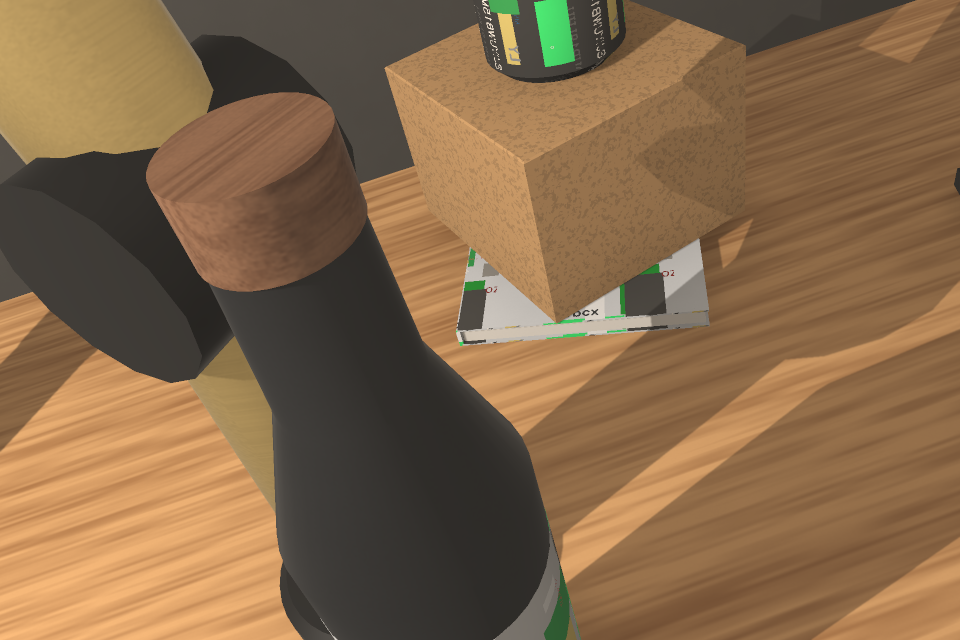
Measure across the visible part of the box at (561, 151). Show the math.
Physical size ≈ 18.4 cm
Edges: (432, 213), (745, 65)
Apparent size = √((745 - 432)² + (213 - 65)²) = 346 px
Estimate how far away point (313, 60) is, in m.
0.61
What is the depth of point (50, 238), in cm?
17.5
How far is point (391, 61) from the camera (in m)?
0.63
